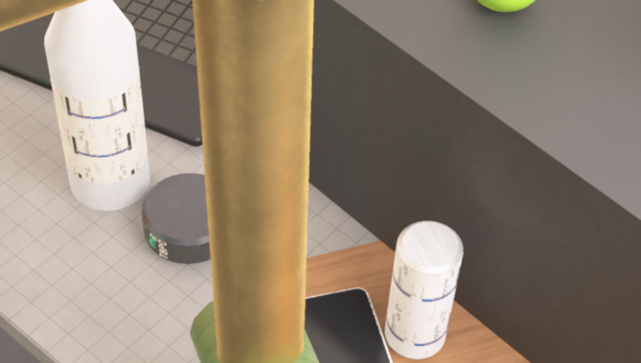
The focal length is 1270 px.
Which has the larger depth value, the point at (41, 296) or the point at (577, 80)?
the point at (41, 296)
Which has the larger depth value, the point at (283, 330) or the point at (359, 182)?
the point at (359, 182)
Please report the distance between the lens and the can at (422, 289).
1011 mm
Is the point at (317, 57) more distant from the camera than 690 mm?
yes
how far between the can at (422, 289) and the point at (317, 57)
223 mm
